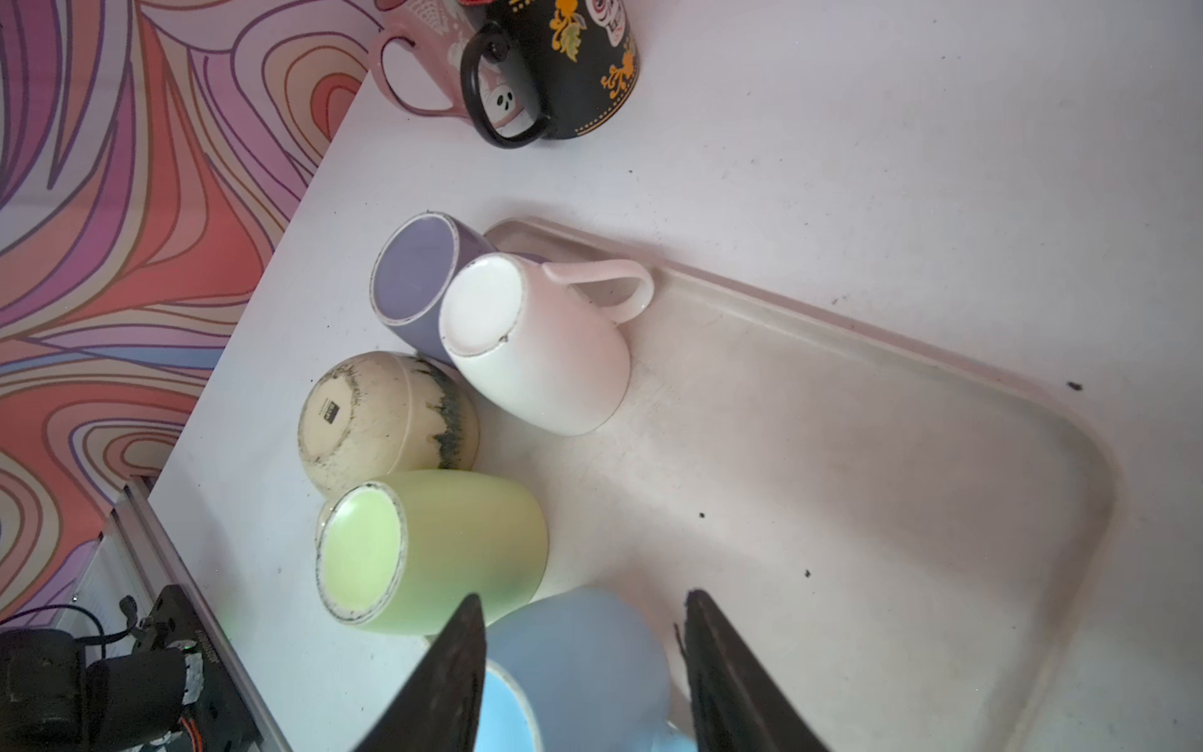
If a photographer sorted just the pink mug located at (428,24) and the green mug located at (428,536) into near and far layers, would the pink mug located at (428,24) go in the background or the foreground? the background
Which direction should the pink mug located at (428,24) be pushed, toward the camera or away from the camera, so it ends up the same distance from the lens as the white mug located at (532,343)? toward the camera
